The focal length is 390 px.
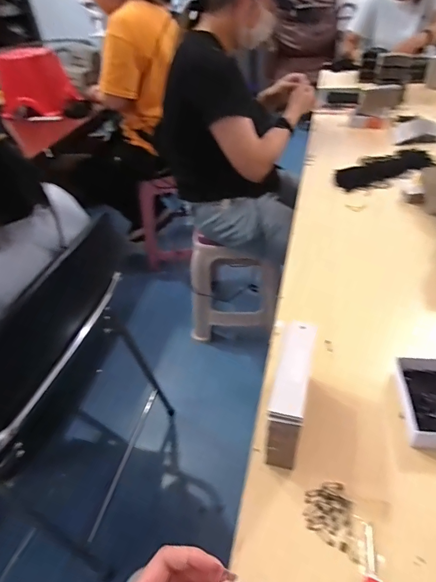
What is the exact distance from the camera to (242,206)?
113.1 centimetres

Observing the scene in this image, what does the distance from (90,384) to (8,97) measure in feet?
3.773

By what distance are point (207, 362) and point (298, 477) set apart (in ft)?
2.866

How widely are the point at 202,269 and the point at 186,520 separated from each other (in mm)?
752

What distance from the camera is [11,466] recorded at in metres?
0.789

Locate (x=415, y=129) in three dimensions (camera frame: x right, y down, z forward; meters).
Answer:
(0.585, -0.479, 1.121)

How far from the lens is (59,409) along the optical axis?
34.25 inches

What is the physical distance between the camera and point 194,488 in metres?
1.157

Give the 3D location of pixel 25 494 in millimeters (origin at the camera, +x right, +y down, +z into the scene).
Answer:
(-537, 569, 1143)

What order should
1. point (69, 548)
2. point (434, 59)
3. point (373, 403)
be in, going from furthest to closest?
point (434, 59) > point (69, 548) > point (373, 403)

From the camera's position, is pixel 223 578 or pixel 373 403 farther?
pixel 373 403

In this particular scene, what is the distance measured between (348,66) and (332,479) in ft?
6.302

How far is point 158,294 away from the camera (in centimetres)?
182.4

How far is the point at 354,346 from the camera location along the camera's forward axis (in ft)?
1.755

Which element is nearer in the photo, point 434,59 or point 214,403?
point 214,403

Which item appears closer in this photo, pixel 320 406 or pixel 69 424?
pixel 320 406

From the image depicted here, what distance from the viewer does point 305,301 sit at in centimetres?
60.4

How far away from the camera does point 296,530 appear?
36.9 cm

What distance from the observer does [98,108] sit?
4.997 ft

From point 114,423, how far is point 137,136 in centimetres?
107.3

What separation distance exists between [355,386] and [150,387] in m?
0.870

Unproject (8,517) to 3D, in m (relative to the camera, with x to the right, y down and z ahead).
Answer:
(-0.565, 0.611, 1.110)

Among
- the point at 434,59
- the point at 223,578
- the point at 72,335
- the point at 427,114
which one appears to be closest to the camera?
the point at 223,578
